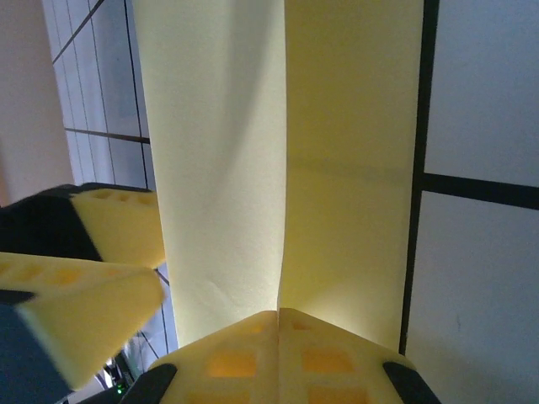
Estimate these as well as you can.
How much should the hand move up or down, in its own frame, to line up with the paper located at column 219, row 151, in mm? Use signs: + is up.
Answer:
35
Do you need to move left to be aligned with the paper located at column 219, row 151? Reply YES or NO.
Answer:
YES
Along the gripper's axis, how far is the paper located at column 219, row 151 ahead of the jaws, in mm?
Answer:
52
